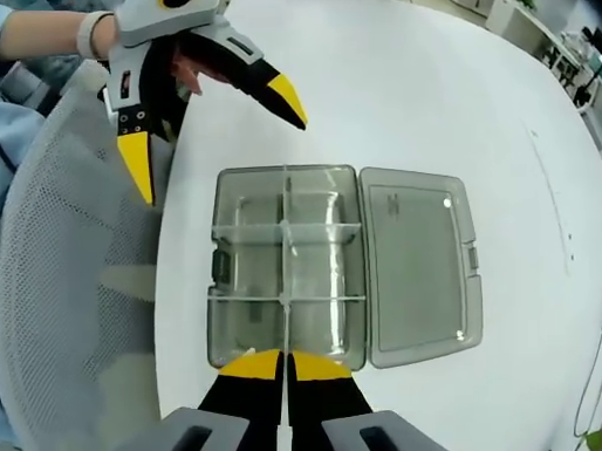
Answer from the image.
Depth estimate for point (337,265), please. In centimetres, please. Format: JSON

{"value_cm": 21.8}

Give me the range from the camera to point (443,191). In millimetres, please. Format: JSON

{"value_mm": 214}

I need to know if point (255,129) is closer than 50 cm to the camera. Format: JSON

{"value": true}

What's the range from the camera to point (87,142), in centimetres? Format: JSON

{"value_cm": 17.2}

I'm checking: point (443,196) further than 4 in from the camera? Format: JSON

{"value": true}

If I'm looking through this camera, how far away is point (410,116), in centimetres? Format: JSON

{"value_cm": 27.5}

